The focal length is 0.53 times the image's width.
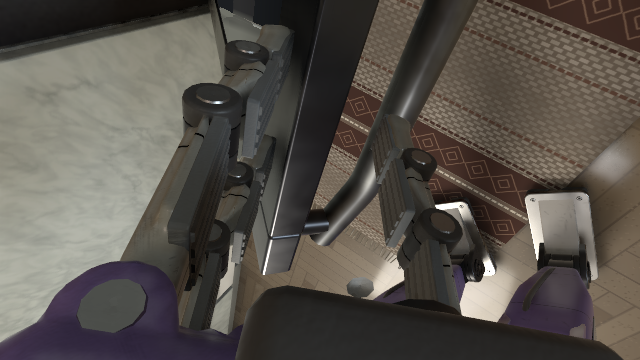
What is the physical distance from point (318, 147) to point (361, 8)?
0.064 meters

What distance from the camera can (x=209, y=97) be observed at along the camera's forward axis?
0.281ft

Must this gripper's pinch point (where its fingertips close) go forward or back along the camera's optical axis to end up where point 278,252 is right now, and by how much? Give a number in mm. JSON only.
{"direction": "forward", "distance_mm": 70}

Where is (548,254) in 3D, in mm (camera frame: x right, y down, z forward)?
(437, 142, 660)

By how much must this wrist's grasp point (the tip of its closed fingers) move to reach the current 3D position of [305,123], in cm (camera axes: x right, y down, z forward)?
(-1.0, -0.8, -0.2)

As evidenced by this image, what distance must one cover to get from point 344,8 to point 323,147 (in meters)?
0.064

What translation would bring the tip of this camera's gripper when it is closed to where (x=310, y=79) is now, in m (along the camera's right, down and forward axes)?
(-0.007, -0.023, -0.018)

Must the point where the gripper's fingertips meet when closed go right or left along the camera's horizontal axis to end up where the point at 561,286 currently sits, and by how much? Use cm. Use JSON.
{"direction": "right", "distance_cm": 35.0}

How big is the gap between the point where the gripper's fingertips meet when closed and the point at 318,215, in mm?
98

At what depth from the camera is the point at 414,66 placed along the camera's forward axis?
0.541ft

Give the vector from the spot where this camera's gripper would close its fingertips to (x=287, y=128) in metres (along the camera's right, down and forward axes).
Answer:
(-0.019, -0.007, 0.006)

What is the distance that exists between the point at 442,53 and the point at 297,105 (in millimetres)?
72

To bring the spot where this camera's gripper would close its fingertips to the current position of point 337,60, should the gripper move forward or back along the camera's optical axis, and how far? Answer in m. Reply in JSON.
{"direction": "back", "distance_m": 0.020}

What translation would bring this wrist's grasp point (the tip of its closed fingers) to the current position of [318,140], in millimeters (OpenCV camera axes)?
(-4, -2, 8)

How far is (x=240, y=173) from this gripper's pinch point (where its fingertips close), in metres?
0.041

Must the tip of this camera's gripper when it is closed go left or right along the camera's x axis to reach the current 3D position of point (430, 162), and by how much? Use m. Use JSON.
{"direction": "right", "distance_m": 0.041}

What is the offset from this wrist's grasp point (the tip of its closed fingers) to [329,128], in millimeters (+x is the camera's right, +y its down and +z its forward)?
(1, -7, 4)

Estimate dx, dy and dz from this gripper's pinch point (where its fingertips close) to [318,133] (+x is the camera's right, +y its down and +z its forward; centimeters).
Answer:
(-0.4, -0.4, 0.4)

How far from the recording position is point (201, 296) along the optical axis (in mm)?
105

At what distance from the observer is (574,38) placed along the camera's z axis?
0.521m
